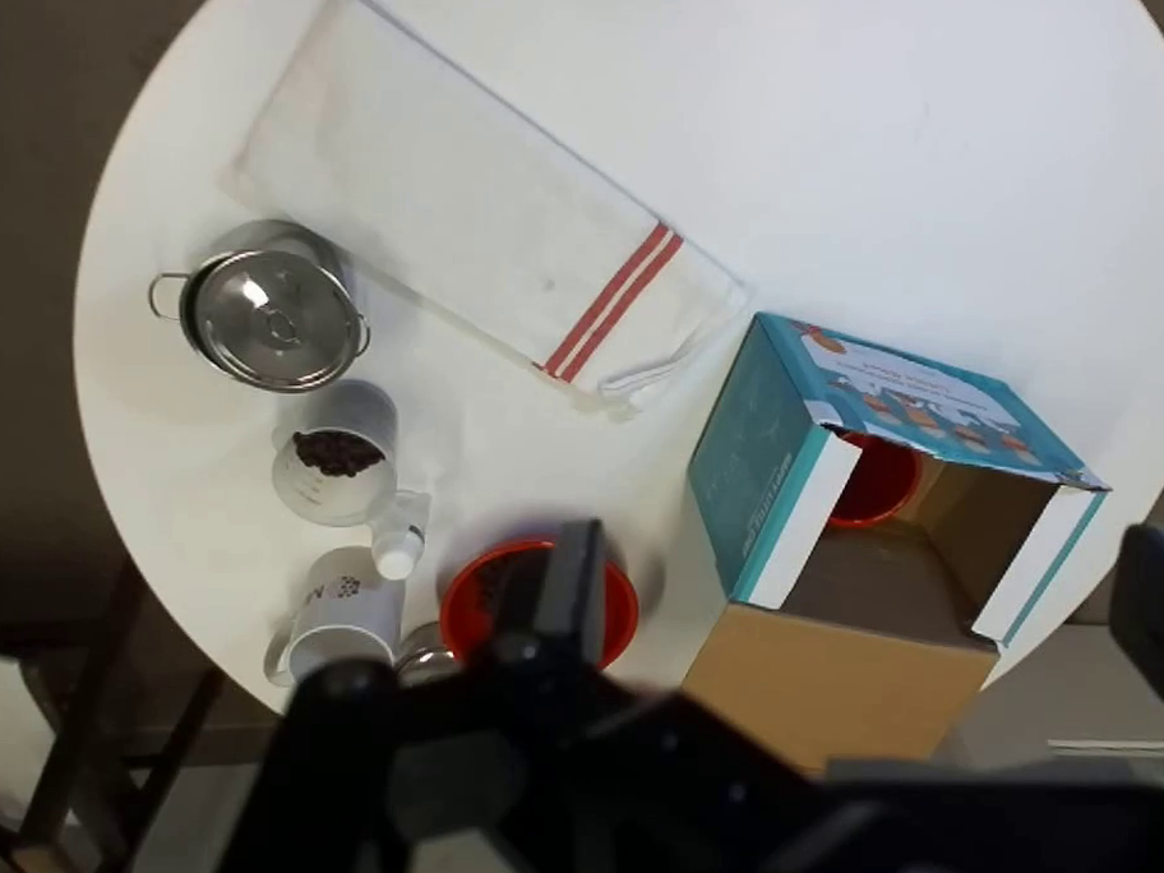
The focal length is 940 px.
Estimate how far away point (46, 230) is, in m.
1.35
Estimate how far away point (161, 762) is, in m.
1.55
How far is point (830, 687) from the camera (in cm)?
72.3
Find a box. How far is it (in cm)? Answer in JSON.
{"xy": [873, 611], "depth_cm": 71.9}
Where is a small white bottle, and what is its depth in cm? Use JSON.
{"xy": [397, 522], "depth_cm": 73.1}
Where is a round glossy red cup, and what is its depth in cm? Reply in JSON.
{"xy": [465, 611], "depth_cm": 78.8}
